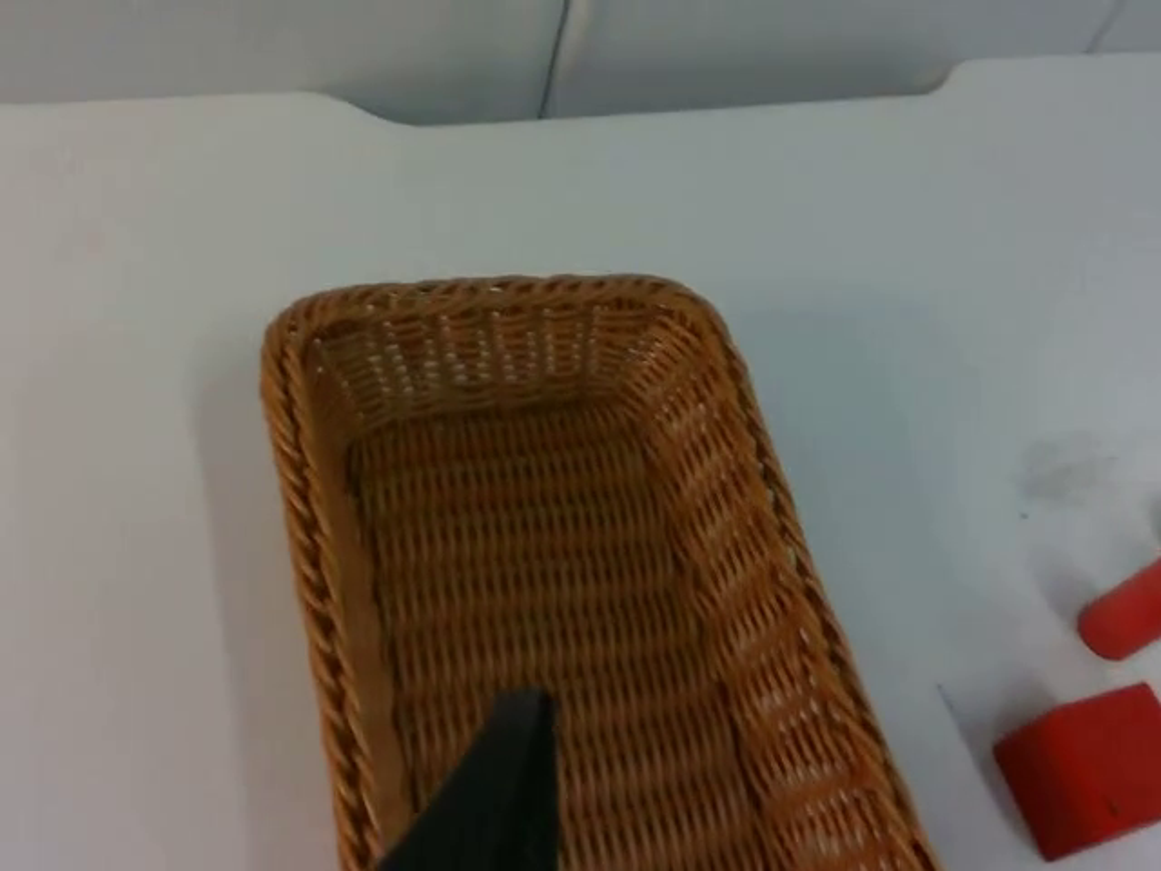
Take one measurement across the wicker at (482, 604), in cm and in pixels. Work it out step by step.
Physical span ≈ 18.5 cm
Edge pixels: (308, 634), (806, 550)
Apparent span = sqrt((806 - 308)^2 + (634 - 550)^2) = 505 px
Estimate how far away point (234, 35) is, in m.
0.53
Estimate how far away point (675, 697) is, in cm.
43.1
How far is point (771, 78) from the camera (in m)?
0.70
